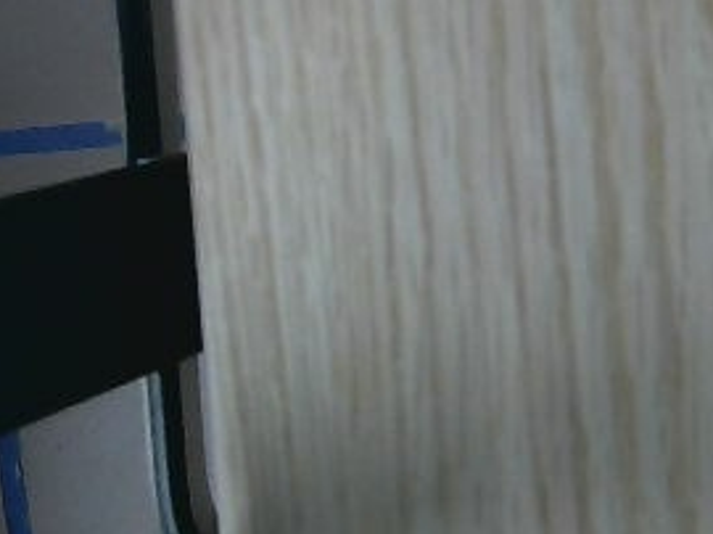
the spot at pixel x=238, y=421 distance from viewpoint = 6 in
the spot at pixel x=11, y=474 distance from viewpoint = 20 in
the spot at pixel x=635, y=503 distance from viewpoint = 6 in
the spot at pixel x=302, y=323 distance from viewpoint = 6 in
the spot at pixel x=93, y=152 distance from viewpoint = 19 in
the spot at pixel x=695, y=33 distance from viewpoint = 6 in
